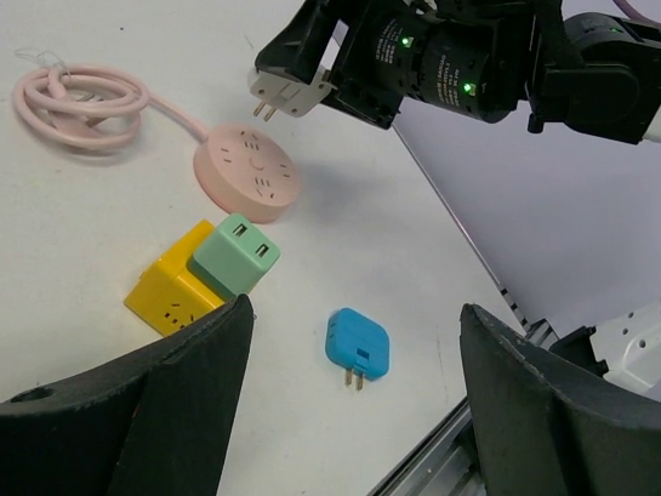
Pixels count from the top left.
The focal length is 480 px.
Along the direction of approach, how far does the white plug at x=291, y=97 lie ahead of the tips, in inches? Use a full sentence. The axial distance from the jaws to the white plug at x=291, y=97 is 11.7 in.
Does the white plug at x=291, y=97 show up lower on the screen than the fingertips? No.
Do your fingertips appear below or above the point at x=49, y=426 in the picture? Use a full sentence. The fingertips appear above the point at x=49, y=426 in the picture.
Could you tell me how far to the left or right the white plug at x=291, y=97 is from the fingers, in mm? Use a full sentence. Relative to the jaws, the side-to-side position of the white plug at x=291, y=97 is 72 mm to the left.
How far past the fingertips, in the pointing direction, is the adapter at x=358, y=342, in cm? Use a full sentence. Along the tool axis, the adapter at x=358, y=342 sits beyond the tool tip by 13.6 cm.
